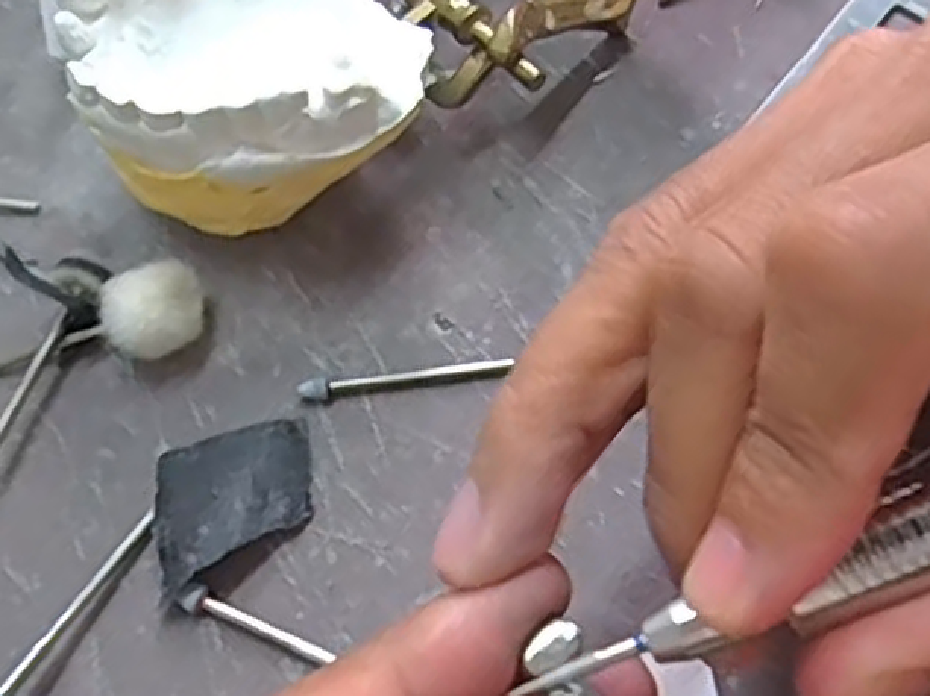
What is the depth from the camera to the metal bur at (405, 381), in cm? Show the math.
Edge pixels: (297, 394), (512, 370)
Physical size across the line of sight ~ 4.2 cm
Apparent size = sqrt((512 - 297)**2 + (394 - 370)**2) = 216 px
Focal length ~ 1020 px
Distance from the camera = focal length * physical size / apparent size = 1020 * 4.2 / 216 = 19.8 cm
